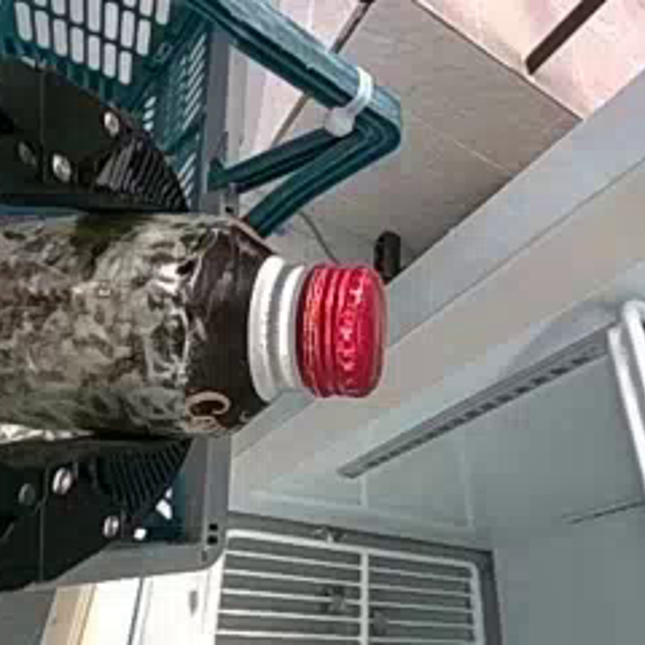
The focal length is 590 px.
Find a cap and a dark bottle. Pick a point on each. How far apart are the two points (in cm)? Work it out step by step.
Cap: at (342, 315), depth ≈ 15.6 cm
Dark bottle: at (127, 323), depth ≈ 15.0 cm
Offset across the image ≈ 5.5 cm
Depth offset = 15.6 - 15.0 = 0.6 cm
Distance = √(offset across the image² + depth offset²) = √(5.5² + 0.6²) = 5.5 cm
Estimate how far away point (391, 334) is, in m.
0.31
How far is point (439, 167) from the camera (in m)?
1.15
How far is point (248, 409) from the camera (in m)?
0.16
